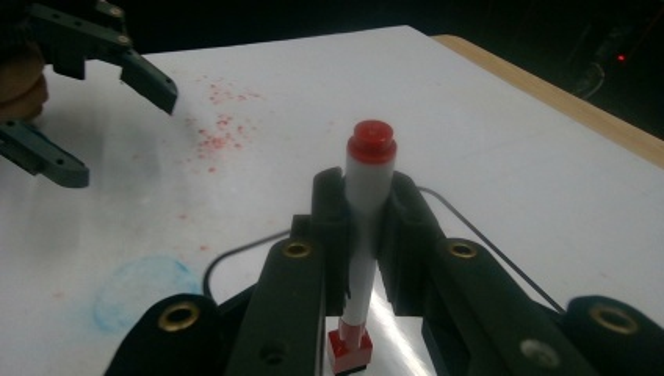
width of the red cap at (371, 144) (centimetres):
1
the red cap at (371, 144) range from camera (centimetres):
8
